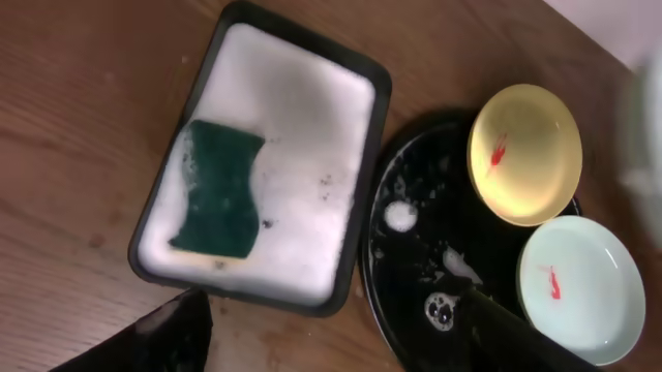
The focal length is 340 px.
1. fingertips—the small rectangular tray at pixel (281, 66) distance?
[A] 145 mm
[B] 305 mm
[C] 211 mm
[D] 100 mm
[B] 305 mm
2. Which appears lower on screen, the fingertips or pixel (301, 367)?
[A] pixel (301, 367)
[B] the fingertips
[A] pixel (301, 367)
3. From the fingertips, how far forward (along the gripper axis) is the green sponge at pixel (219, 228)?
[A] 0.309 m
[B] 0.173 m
[B] 0.173 m
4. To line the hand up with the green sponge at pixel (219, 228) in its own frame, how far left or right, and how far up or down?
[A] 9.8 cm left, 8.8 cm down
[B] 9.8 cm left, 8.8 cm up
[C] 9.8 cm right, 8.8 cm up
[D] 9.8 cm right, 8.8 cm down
[A] 9.8 cm left, 8.8 cm down
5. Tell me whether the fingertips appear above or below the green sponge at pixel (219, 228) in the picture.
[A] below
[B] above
[A] below
